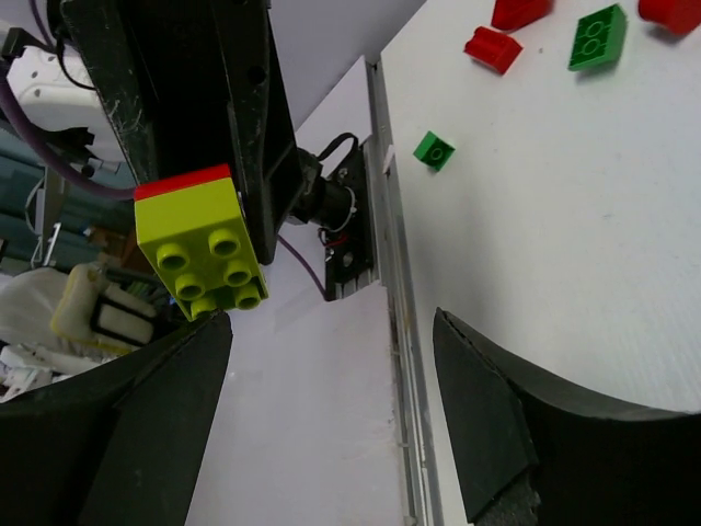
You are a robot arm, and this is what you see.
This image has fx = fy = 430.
From the jaws, how far left or right is the small green lego at x=434, y=152? Round it.
right 10 centimeters

Along the approach direction, how far is the small green lego at x=434, y=152 past the fingertips? Round it.
32 centimeters

I need the approach-axis distance from the fingertips to the small green brick at x=599, y=37. Round it.
29 centimeters

hmm, the small green brick at x=599, y=37... left of my hand or right?
right

